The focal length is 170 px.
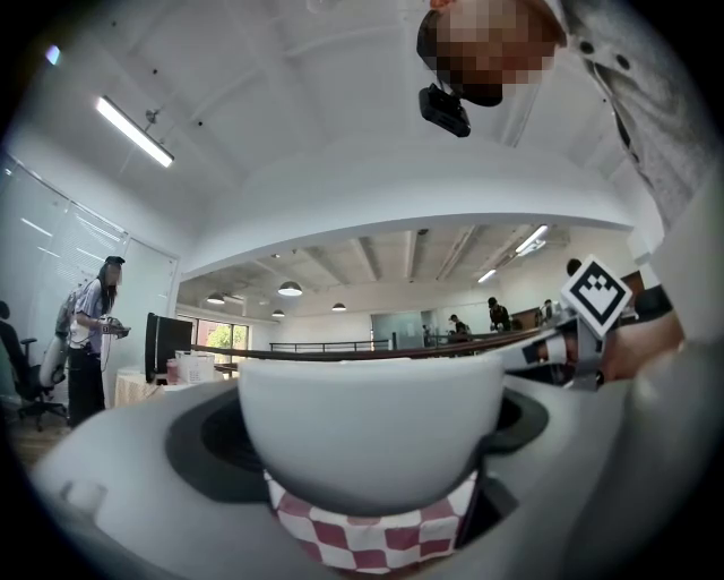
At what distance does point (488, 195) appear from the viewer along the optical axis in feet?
4.699

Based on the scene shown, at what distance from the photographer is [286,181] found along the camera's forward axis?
2.010 meters

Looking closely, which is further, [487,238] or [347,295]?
[347,295]

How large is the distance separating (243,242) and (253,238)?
0.184 m

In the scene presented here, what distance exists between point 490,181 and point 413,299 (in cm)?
492.7

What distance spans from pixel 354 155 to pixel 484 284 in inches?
244.19

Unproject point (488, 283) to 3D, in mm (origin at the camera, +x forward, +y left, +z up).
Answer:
(5649, -4646, 227)

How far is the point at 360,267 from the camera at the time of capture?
5.999 metres

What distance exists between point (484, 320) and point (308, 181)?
262.24 inches

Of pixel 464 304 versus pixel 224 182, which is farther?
pixel 464 304

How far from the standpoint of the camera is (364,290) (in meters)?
6.464

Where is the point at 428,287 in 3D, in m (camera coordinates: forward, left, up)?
(6.133, -2.345, 0.097)

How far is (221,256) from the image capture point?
1.964 metres

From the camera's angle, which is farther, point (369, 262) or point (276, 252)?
point (369, 262)

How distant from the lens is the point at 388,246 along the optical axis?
16.234 feet

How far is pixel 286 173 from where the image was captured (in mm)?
2054

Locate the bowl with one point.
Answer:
(373, 425)

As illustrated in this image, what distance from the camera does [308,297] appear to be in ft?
21.845
